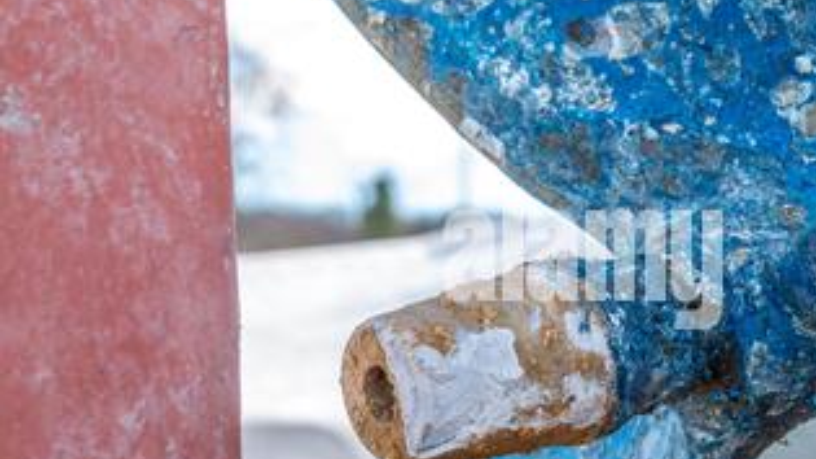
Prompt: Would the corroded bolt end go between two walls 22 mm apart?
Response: no

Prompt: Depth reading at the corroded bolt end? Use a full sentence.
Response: The range from the camera to the corroded bolt end is 806 mm.

